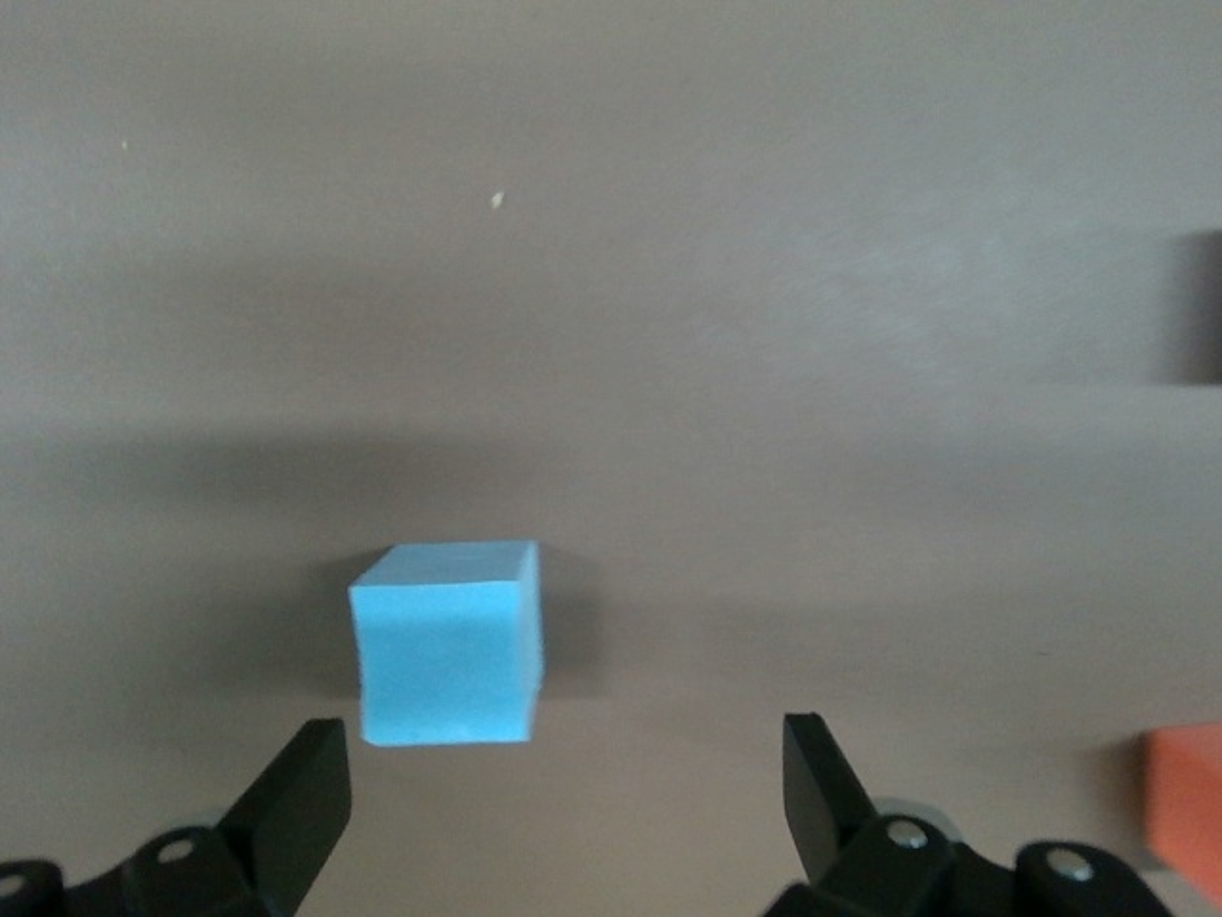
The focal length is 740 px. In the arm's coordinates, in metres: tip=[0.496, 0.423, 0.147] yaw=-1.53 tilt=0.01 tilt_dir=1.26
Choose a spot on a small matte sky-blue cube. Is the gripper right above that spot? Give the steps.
Small matte sky-blue cube: at (443, 612)
Spot straight below the gripper: (590, 565)
Offset right in the picture ≈ -0.044 m
Offset up in the picture ≈ 0.006 m, ignoring height (the point only appears below the landing spot because of the viewpoint)
Picture right, in the arm's axes = (cos(yaw), sin(yaw)) = (cos(-1.53), sin(-1.53)) = (0.041, -0.999)
Picture up, in the arm's axes = (-sin(yaw), cos(yaw)) = (0.999, 0.041)
Move = offset right × picture right + offset up × picture up = -0.044 × (0.041, -0.999) + 0.006 × (0.999, 0.041) = (0.004, 0.044) m
Target = tip + move = (0.496, 0.423) + (0.004, 0.044) = (0.500, 0.467) m
Distance to move = √(0.004² + 0.044²) = 0.044 m
Lined up (within 0.02 m)? 0.044 ≥ 0.02, so no
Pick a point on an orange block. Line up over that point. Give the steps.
Orange block: at (1180, 753)
Spot straight below the gripper: (590, 565)
Offset right in the picture ≈ 0.251 m
Offset up in the picture ≈ -0.084 m
Picture right, in the arm's axes = (cos(yaw), sin(yaw)) = (cos(-1.53), sin(-1.53)) = (0.041, -0.999)
Picture up, in the arm's axes = (-sin(yaw), cos(yaw)) = (0.999, 0.041)
Move = offset right × picture right + offset up × picture up = 0.251 × (0.041, -0.999) + (-0.084) × (0.999, 0.041) = (-0.074, -0.254) m
Target = tip + move = (0.496, 0.423) + (-0.074, -0.254) = (0.422, 0.169) m
Distance to move = √((-0.074)² + (-0.254)²) = 0.265 m
Already lined up (within 0.02 m)? 0.265 ≥ 0.02, so no
